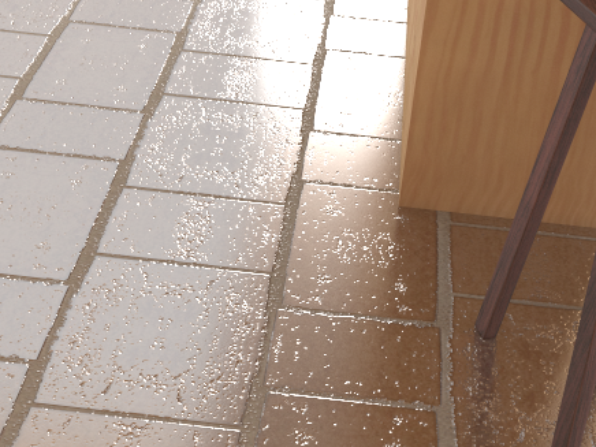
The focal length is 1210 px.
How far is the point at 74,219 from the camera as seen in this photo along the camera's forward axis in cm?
290

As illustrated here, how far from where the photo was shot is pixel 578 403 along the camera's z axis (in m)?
2.24

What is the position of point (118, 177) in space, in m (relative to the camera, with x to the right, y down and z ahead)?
(-0.45, -0.12, 3.08)

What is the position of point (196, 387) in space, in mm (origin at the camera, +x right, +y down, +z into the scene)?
(-202, 327, 2429)

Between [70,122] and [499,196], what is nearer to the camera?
[499,196]

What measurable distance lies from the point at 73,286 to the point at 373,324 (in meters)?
0.67

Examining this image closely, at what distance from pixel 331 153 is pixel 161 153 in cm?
45

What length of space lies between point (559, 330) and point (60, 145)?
138 cm

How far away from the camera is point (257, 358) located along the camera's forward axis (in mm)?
2516

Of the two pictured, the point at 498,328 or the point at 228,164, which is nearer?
the point at 498,328

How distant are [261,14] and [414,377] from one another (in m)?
1.85

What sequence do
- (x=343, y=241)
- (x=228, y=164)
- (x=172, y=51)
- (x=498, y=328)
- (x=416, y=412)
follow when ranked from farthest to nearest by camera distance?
(x=172, y=51) → (x=228, y=164) → (x=343, y=241) → (x=498, y=328) → (x=416, y=412)

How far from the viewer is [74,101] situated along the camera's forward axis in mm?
3398

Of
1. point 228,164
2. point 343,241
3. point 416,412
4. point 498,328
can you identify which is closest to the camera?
point 416,412

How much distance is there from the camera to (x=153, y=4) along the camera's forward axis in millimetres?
4002

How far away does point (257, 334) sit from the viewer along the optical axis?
8.48ft

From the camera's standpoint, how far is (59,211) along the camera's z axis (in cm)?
293

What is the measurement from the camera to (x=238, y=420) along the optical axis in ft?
7.74

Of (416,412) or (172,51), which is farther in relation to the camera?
(172,51)

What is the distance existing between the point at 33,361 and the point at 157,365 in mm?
249

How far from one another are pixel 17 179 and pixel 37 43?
801 mm

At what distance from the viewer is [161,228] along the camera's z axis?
289 cm

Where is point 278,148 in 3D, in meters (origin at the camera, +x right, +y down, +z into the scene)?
(-0.05, -0.20, 3.26)
